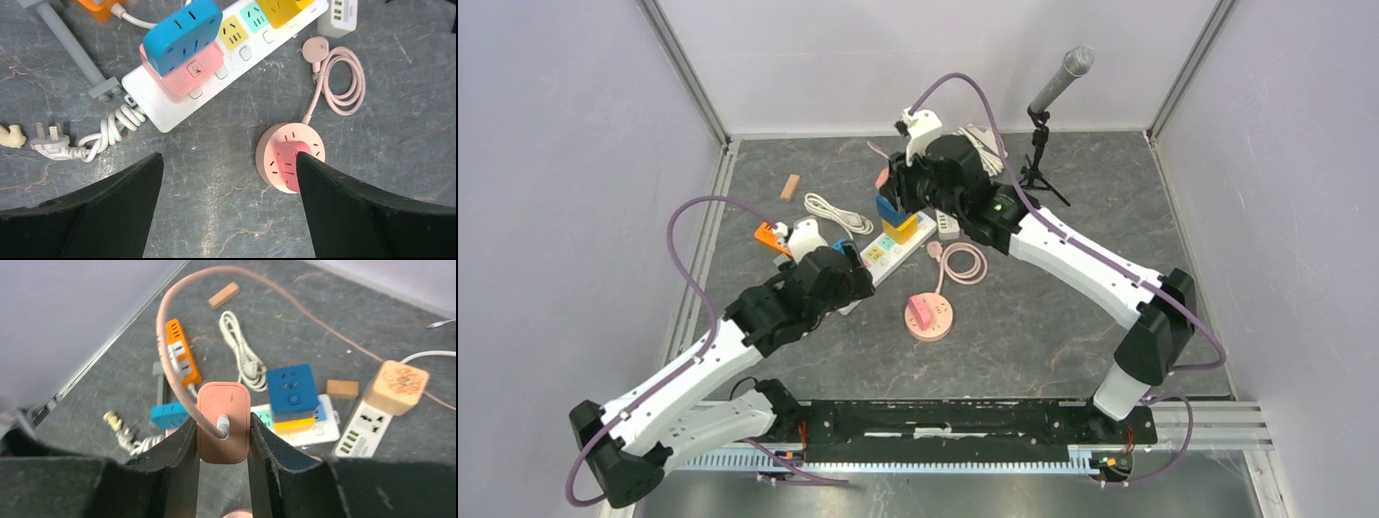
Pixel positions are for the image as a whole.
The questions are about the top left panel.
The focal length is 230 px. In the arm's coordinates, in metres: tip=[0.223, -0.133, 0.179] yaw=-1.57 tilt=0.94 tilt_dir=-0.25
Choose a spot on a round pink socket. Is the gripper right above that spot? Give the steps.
Round pink socket: at (266, 156)
Where the gripper would land: (189, 145)
Gap right in the image ≈ 0.099 m
Gap up in the image ≈ -0.015 m
Image right, in the arm's axes = (cos(yaw), sin(yaw)) = (cos(-1.57), sin(-1.57)) = (0.001, -1.000)
Image up, in the arm's axes = (-sin(yaw), cos(yaw)) = (1.000, 0.001)
Move = gap right * image right + gap up * image up = 0.099 * (0.001, -1.000) + (-0.015) * (1.000, 0.001) = (-0.015, -0.099) m
Target = tip + move = (0.223, -0.133) + (-0.015, -0.099) = (0.208, -0.232) m
Distance to move = sqrt((-0.015)^2 + (-0.099)^2) = 0.100 m
Lined up (within 0.02 m)? 0.100 >= 0.02, so no
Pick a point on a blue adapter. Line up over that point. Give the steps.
Blue adapter: at (183, 33)
Where the gripper would land: (189, 145)
Gap right in the image ≈ -0.026 m
Gap up in the image ≈ 0.087 m
Image right, in the arm's axes = (cos(yaw), sin(yaw)) = (cos(-1.57), sin(-1.57)) = (0.001, -1.000)
Image up, in the arm's axes = (-sin(yaw), cos(yaw)) = (1.000, 0.001)
Move = gap right * image right + gap up * image up = -0.026 * (0.001, -1.000) + 0.087 * (1.000, 0.001) = (0.087, 0.026) m
Target = tip + move = (0.223, -0.133) + (0.087, 0.026) = (0.310, -0.107) m
Distance to move = sqrt(0.087^2 + 0.026^2) = 0.091 m
Lined up already (within 0.02 m)? 0.091 >= 0.02, so no
